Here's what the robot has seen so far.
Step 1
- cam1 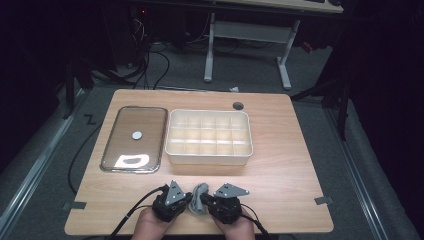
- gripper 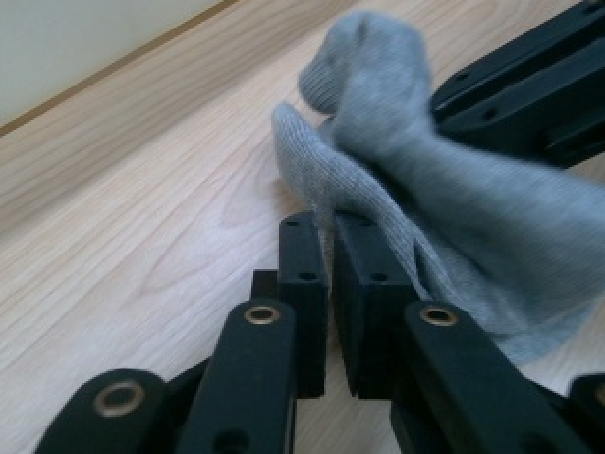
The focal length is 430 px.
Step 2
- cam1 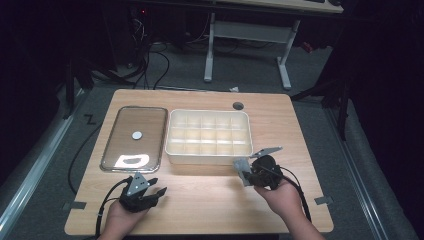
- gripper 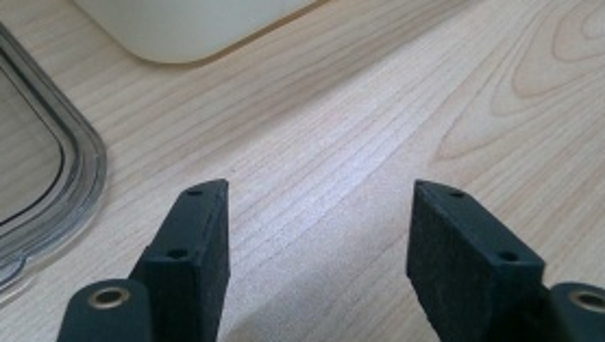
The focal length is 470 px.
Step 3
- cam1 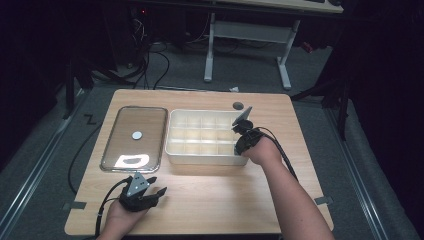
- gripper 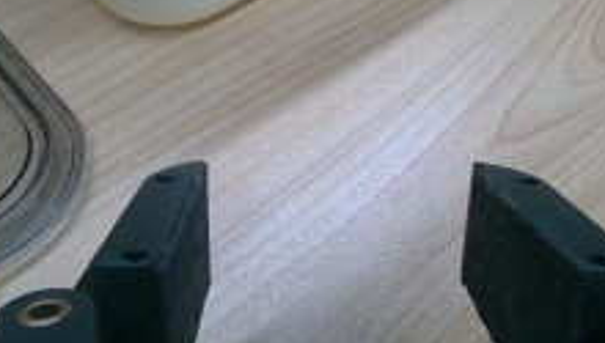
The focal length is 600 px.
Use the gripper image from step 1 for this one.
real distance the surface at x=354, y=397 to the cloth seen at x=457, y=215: 5.3 cm
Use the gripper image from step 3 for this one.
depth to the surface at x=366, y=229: 13.6 cm
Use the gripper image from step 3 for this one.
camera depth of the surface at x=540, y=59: 17.1 cm
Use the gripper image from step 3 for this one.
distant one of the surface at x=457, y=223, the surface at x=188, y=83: the surface at x=188, y=83
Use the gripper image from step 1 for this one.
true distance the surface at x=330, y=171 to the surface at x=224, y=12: 14.0 cm
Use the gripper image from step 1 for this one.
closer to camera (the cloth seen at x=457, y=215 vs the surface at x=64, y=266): the cloth seen at x=457, y=215
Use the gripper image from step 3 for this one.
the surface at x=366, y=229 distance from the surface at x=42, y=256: 7.3 cm
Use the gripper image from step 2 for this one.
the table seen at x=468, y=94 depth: 17.4 cm
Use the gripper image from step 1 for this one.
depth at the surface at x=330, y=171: 8.8 cm
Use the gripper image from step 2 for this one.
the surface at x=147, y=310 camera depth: 6.2 cm
